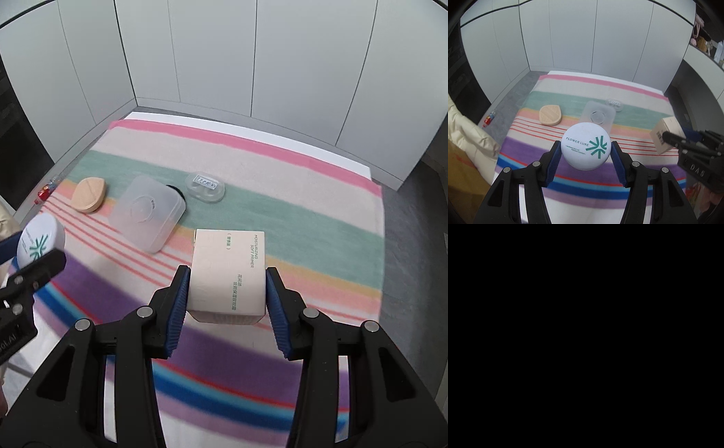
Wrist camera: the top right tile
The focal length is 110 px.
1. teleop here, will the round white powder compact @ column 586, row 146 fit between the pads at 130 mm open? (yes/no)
Yes.
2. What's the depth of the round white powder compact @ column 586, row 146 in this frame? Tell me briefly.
I'd say 106 mm.
